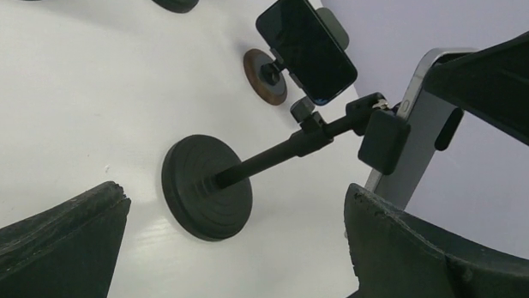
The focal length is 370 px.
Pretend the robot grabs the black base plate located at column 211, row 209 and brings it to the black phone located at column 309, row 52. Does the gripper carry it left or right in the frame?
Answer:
Right.
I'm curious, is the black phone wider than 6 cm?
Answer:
Yep.
